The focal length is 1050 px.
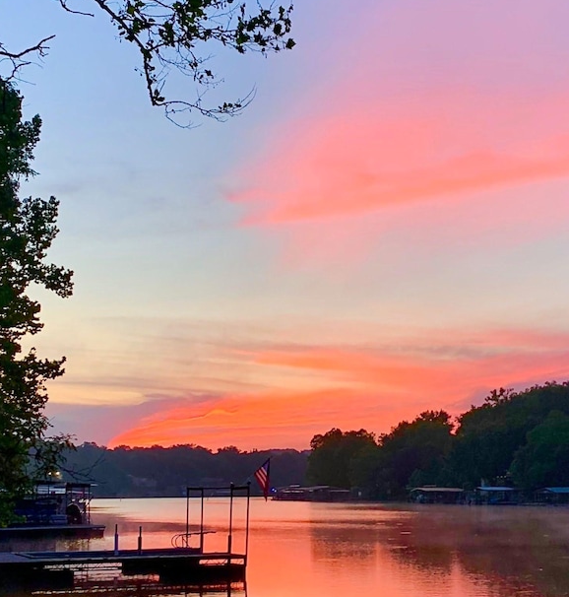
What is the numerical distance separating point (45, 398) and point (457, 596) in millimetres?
17118

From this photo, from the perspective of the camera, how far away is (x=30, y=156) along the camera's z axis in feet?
105

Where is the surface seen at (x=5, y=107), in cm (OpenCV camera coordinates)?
(-722, -495, 2722)

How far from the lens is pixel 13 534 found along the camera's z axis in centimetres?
7474

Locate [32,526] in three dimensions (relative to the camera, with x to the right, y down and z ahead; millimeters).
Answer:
(-17690, 15962, 76624)

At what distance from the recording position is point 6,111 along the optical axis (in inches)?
1072

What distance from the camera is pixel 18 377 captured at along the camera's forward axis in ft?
110

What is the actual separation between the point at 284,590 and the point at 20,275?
19.3 m

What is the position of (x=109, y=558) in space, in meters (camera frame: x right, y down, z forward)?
(-7.58, 11.24, 47.27)

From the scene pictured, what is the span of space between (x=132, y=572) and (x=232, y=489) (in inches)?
338

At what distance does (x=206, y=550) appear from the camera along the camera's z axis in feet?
228

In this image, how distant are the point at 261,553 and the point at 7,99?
46029mm

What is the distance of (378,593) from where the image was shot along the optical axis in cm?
4229

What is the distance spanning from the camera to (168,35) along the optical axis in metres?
10.6

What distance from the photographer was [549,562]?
53.8m

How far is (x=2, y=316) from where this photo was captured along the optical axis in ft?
101
